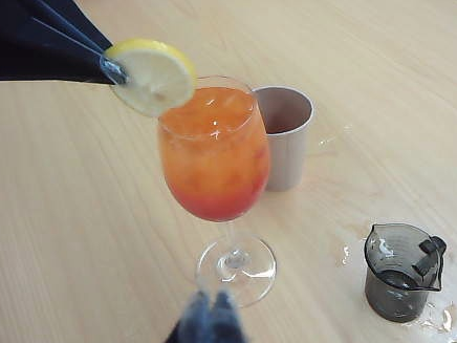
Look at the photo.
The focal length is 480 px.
fingertips to the thin pale-yellow lemon slice along approach axis	0.181 metres
sideways move to the thin pale-yellow lemon slice	left 0.055 metres
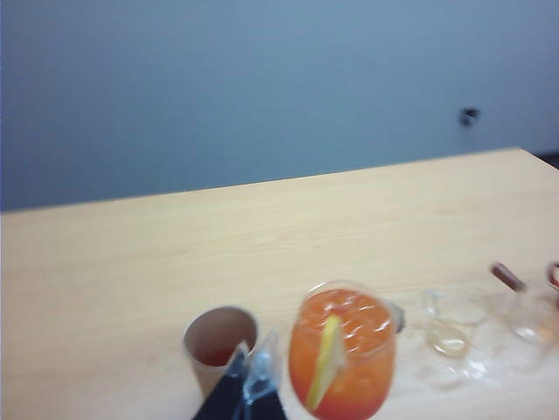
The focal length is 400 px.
fingertips to the pale strip along approach axis	0.102 metres
sideways move to the pale strip	right 0.034 metres
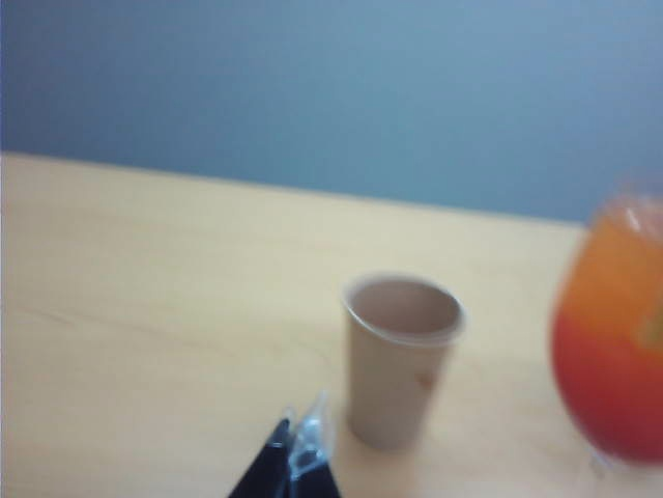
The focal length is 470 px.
fingertips to the paper cup along approach axis	0.135 metres
sideways move to the paper cup	right 0.042 metres
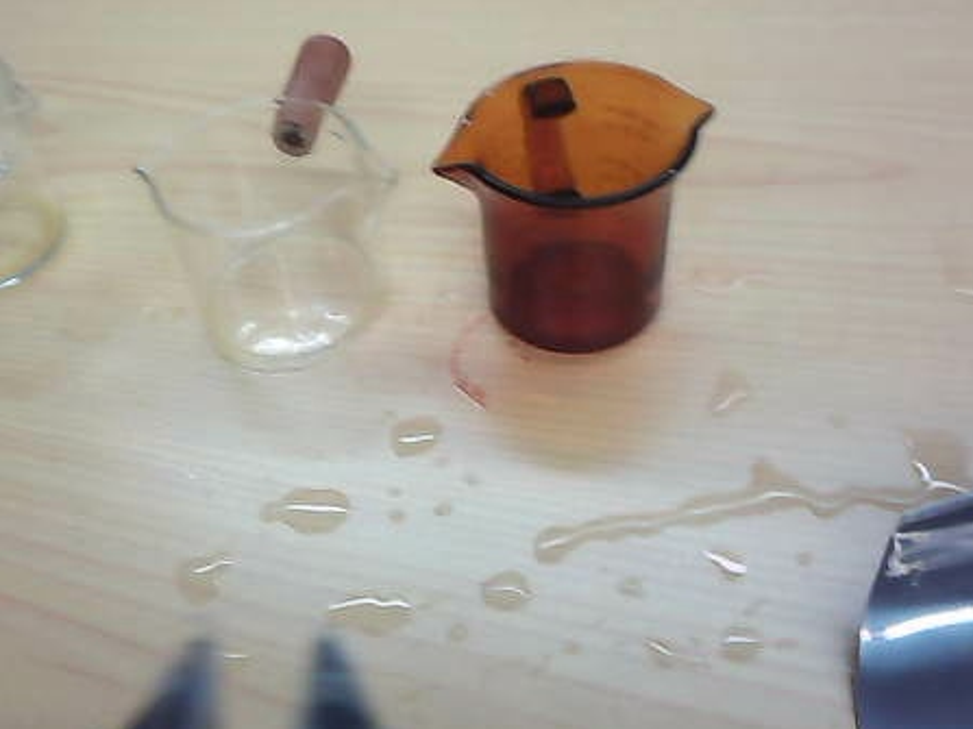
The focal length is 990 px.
fingertips to the short brown stick at pixel 310,92 along approach axis	0.235 metres
